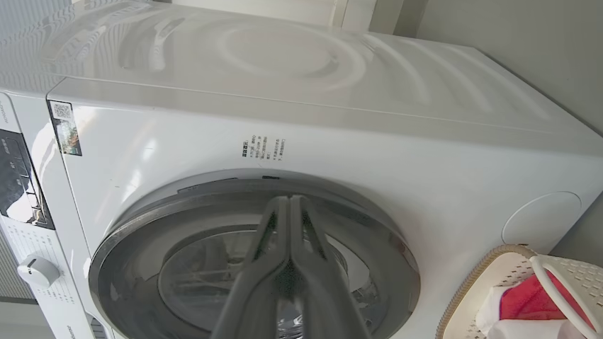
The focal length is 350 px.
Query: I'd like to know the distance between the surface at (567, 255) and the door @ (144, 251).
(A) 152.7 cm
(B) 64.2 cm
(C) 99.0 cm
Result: (B) 64.2 cm
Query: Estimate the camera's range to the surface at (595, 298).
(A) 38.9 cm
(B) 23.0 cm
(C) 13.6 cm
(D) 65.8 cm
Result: (A) 38.9 cm
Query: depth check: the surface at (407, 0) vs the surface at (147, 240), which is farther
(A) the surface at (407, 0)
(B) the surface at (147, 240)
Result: (A) the surface at (407, 0)
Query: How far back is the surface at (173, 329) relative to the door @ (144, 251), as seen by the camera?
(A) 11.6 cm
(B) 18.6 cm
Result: (A) 11.6 cm
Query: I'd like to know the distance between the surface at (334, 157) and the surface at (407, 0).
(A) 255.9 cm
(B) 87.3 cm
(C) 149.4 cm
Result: (B) 87.3 cm
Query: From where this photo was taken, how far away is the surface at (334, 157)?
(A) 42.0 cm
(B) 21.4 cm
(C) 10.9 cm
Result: (A) 42.0 cm
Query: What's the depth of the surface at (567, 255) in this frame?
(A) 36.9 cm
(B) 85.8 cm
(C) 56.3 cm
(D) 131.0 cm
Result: (C) 56.3 cm
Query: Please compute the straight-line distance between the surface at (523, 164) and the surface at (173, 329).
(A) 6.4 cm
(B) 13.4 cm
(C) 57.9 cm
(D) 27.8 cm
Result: (C) 57.9 cm
